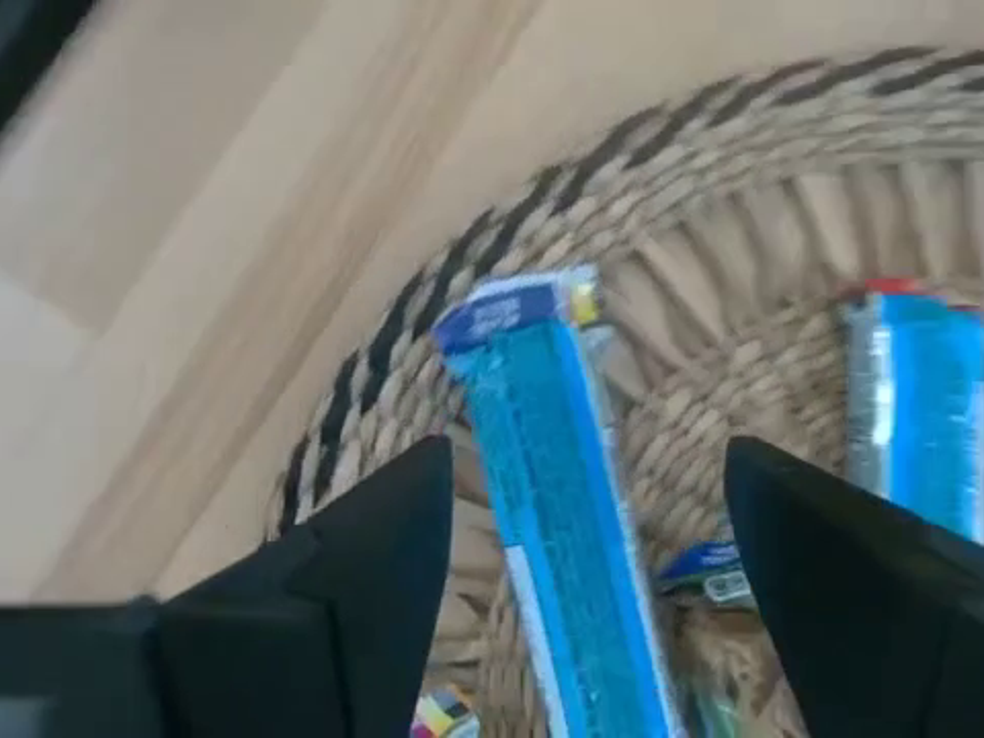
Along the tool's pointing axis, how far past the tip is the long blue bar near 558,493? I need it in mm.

21

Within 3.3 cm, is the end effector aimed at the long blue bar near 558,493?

yep

